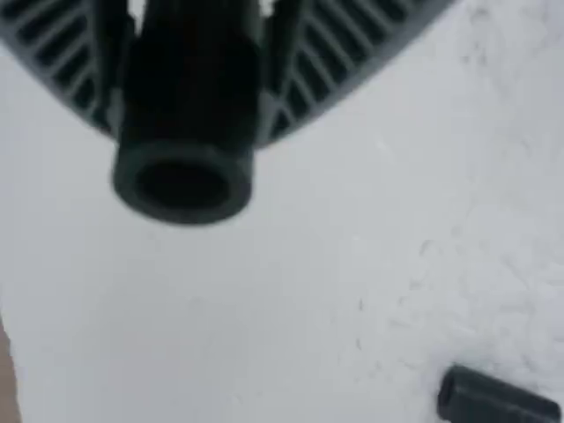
Taking 0.4 m as the threshold, is the spot at (523,370) beyond it from the camera?
a. Yes
b. No
b
Could you estimate how far the spot at (213,354) is from the camera?
a. 0.241 m
b. 0.114 m
a
Please verify whether the lens is less than 0.11 m from the spot at (248,318).
a. Yes
b. No
b
Camera-wise, the spot at (342,129) or the spot at (284,339), which is closer?
a. the spot at (284,339)
b. the spot at (342,129)
a
camera to the spot at (244,352) distance pls
a. 0.489 m
b. 0.241 m
b
If I'm looking through this camera, how far away is the spot at (27,330)?
a. 2.210 m
b. 1.059 m
c. 0.507 m
d. 0.243 m
d
need distance the spot at (27,330) to the spot at (284,339)
a. 0.083 m
b. 0.559 m
c. 0.157 m
d. 0.296 m
c
In the actual world, the spot at (342,129) is how far from the spot at (213,354)?
a. 0.171 m
b. 0.100 m
c. 0.294 m
a
